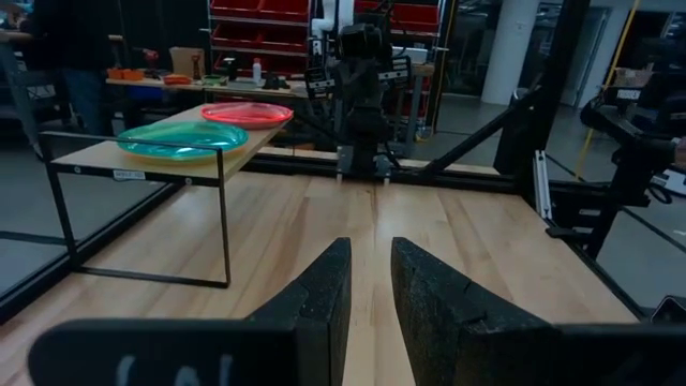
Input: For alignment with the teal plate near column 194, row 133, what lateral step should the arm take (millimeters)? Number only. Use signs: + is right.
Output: -219
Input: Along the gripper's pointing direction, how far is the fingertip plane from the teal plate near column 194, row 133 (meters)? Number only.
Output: 0.381
